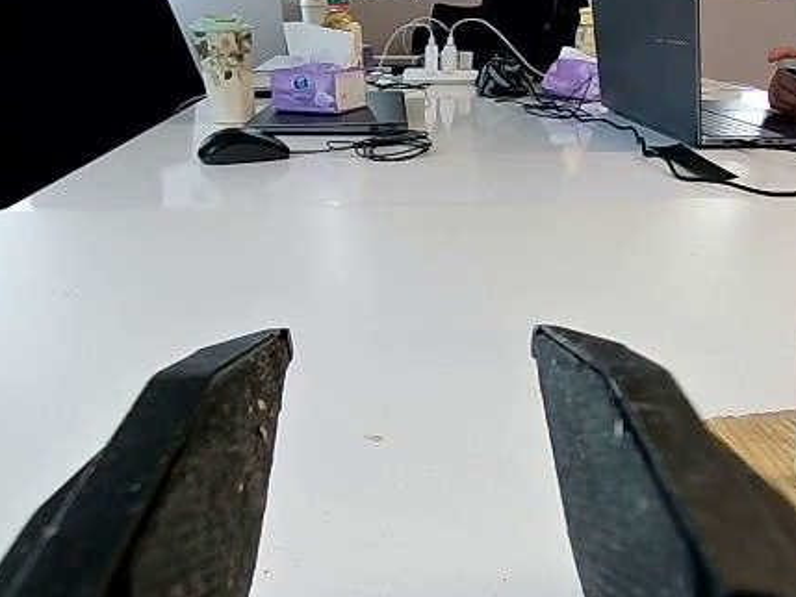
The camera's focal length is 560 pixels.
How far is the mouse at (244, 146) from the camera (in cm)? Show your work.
Physical size ≈ 9.6 cm
Edge pixels: (201, 146), (286, 146)
Size in pixels = 286 - 201 = 85 px
Distance = focal length * physical size / size in pixels = 560 * 9.6 / 85 = 63.2 cm
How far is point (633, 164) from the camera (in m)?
0.647
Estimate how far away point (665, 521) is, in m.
0.057
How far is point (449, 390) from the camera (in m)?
0.271
